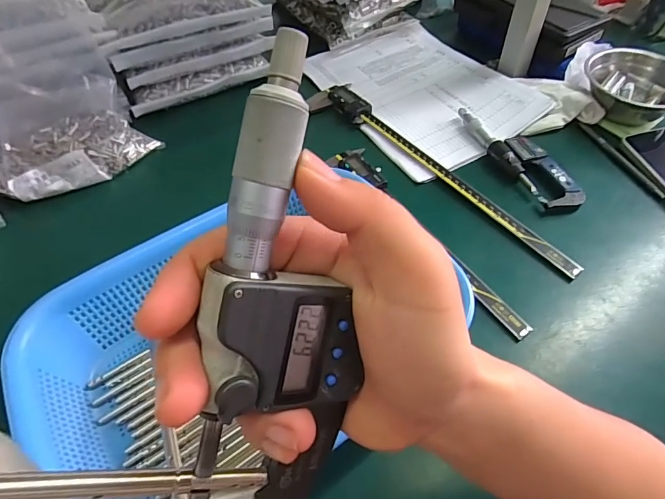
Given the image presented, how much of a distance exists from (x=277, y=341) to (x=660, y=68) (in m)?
0.578

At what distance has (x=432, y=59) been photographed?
60.3 centimetres

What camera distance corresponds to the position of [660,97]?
0.487m

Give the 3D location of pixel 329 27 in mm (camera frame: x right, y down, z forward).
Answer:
(-3, -319, 626)

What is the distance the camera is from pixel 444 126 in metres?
0.523

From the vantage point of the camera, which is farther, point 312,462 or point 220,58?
point 220,58

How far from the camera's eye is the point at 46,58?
478 mm

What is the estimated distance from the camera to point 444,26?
0.669 meters

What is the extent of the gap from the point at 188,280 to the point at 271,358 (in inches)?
1.33

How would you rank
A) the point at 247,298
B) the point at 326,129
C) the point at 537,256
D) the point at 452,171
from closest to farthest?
the point at 247,298 → the point at 537,256 → the point at 452,171 → the point at 326,129

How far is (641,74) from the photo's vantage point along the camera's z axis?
0.493 m

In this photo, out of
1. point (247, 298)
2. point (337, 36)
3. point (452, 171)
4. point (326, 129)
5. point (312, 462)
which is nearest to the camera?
point (247, 298)

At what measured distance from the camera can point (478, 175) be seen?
0.475m

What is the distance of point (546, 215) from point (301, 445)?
0.388 metres

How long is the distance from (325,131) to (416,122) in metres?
0.114

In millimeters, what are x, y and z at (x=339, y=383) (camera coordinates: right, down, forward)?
(3, 46, 151)

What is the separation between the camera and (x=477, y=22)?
600 mm

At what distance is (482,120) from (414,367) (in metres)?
0.454

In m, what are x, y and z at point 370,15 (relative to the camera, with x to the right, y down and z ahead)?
(0.054, -0.329, 0.607)

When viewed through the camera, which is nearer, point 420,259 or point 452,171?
point 420,259

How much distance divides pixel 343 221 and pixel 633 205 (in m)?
0.443

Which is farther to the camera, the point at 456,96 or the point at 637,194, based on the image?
the point at 456,96

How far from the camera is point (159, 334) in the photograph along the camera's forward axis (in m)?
0.126
